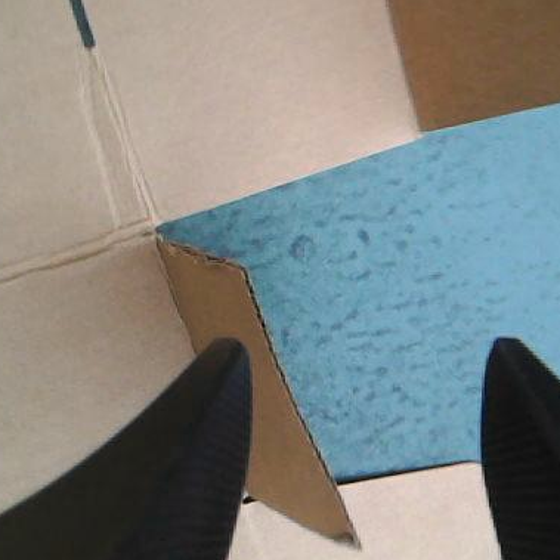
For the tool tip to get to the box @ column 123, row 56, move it 8 centimeters left, 3 centimeters up and 13 centimeters forward.
